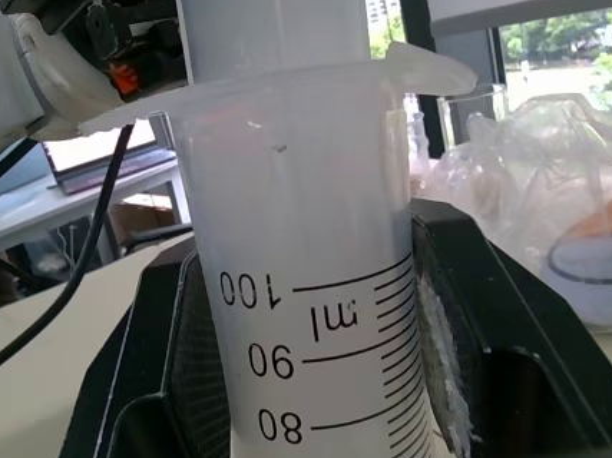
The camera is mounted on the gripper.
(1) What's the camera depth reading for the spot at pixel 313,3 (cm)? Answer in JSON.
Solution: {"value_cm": 7.5}
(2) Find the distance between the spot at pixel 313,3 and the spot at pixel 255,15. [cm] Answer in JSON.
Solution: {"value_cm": 0.8}
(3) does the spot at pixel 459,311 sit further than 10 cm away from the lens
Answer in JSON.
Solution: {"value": false}
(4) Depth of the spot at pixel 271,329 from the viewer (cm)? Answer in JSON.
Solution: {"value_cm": 7.7}
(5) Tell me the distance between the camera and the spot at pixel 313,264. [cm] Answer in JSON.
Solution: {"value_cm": 7.4}
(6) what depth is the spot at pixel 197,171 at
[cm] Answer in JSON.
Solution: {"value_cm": 7.7}
